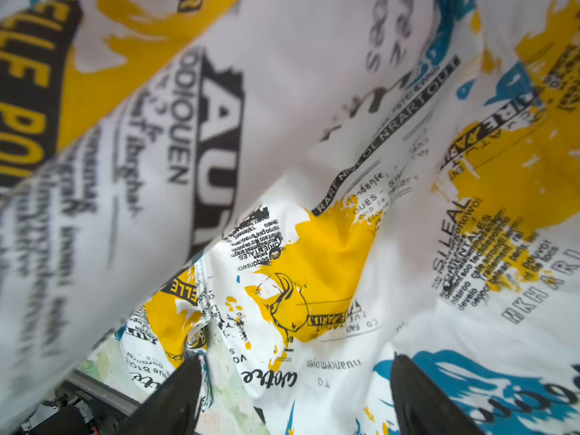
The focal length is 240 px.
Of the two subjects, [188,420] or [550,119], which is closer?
[188,420]

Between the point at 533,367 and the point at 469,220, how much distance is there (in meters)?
0.085

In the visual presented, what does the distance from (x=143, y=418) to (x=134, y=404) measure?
0.411 metres

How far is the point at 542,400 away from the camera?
0.129m

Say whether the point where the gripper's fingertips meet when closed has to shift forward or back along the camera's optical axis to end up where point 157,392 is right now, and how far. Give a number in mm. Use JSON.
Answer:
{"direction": "back", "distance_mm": 21}

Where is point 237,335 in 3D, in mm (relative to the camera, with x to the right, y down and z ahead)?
(-50, 107, 232)

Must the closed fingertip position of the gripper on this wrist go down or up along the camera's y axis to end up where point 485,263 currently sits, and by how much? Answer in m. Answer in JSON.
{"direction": "up", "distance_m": 0.030}

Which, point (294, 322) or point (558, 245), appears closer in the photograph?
point (558, 245)

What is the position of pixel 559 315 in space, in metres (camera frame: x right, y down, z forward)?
(0.147, 0.050, 0.125)

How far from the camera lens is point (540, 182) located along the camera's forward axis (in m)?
0.124

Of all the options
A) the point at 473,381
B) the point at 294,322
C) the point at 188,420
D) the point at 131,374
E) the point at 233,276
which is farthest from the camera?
the point at 131,374

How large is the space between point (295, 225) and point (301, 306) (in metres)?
0.062

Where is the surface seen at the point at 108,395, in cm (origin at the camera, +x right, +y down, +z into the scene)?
(-28.5, 26.2, 37.9)

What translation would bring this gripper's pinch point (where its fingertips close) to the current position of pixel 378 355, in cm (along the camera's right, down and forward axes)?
(6.2, 3.8, 7.7)

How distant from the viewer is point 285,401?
194 millimetres

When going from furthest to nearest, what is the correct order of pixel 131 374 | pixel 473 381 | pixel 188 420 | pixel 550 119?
pixel 131 374, pixel 473 381, pixel 550 119, pixel 188 420

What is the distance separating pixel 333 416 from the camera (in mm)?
162

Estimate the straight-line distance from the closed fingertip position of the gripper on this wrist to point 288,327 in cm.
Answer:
11.6

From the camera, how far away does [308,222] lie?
185mm

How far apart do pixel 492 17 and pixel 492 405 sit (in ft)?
0.667

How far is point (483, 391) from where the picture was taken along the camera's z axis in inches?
5.57

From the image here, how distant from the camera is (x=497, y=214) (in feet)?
0.441

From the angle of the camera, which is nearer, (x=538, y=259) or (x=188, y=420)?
(x=188, y=420)

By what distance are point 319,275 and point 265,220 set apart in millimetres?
60

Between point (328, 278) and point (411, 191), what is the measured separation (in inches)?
3.20

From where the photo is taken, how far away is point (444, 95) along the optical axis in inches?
5.47

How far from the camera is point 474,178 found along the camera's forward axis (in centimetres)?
13.7
